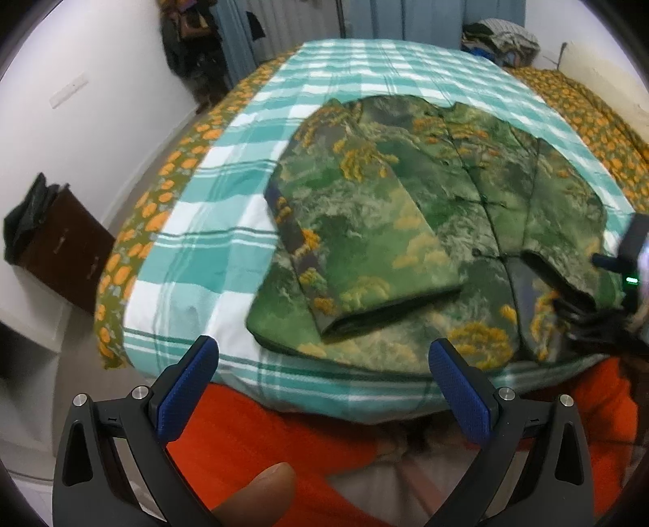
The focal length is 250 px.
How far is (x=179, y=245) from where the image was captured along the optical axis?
1.096ft

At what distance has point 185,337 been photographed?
25.9 cm

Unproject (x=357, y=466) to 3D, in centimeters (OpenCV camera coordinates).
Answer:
(6.1, 34.6, 34.0)

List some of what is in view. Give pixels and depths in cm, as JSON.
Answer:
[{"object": "green shirt", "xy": [406, 211], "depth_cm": 25.7}]

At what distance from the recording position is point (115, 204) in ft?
4.22

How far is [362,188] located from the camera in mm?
283

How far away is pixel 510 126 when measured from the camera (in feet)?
1.29

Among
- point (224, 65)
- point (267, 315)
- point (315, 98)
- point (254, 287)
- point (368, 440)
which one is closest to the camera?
point (267, 315)

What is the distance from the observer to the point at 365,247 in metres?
0.24

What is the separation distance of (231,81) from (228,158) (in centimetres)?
226.1

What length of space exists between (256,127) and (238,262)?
14.77 inches

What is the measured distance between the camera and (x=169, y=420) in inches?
2.37

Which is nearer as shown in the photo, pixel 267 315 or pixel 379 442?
pixel 267 315

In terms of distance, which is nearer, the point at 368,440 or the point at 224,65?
the point at 368,440

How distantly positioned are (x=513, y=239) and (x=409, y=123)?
31.7cm

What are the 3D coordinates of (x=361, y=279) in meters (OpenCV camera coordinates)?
(0.034, 0.009, 0.218)

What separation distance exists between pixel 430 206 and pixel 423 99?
14.07 inches

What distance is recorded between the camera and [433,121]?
411 millimetres
